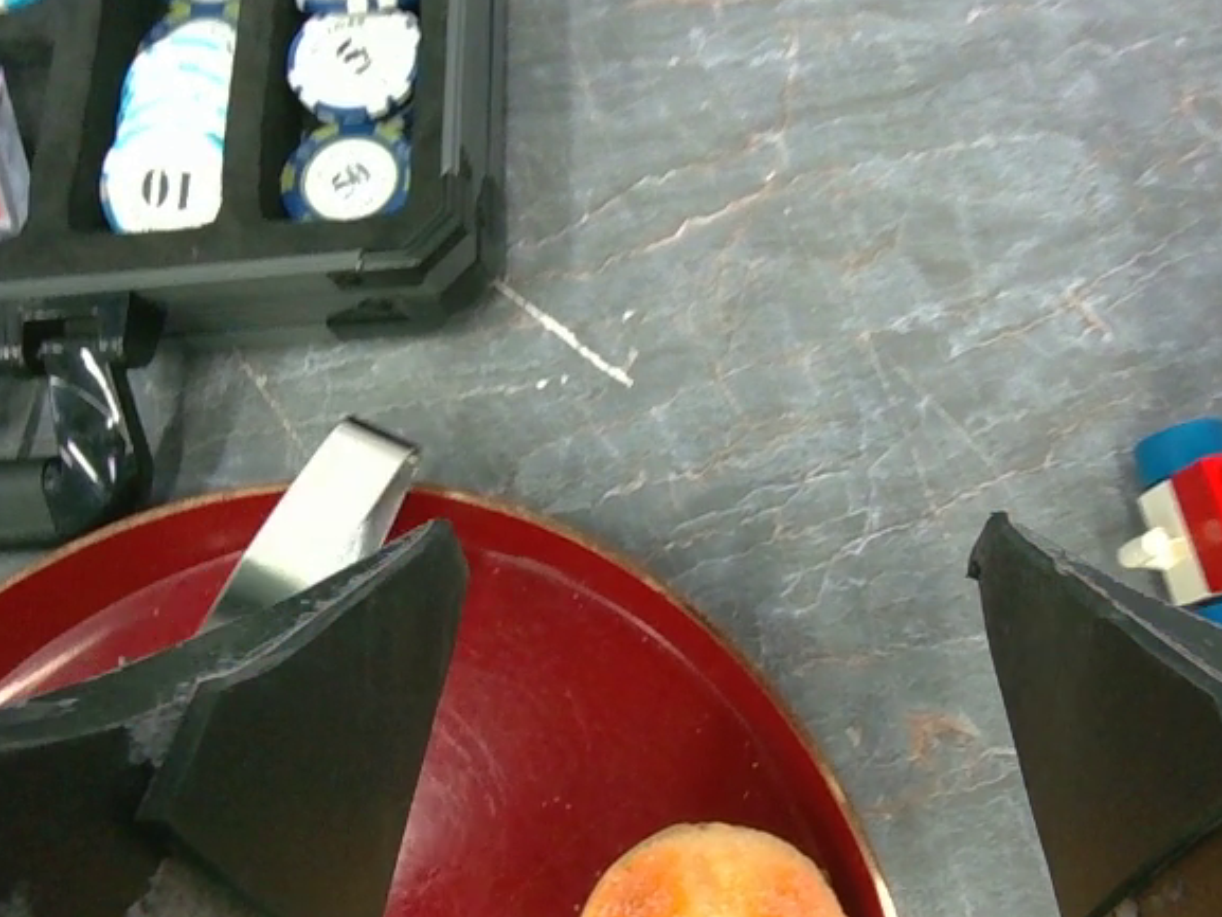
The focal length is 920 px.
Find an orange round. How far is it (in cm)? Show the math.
Pixel: (710, 886)
Edge pixels: (598, 884), (827, 884)
Apparent span = 827 − 598 = 229 px
True span ≈ 5.3 cm
Depth = focal length × true span / apparent span = 920 × 5.3 / 229 = 21.3 cm
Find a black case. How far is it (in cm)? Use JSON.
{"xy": [255, 276], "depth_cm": 24.2}
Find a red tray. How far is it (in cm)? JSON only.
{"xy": [617, 733], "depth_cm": 24.7}
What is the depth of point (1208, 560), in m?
0.23
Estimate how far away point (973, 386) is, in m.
0.28
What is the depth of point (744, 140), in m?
0.31
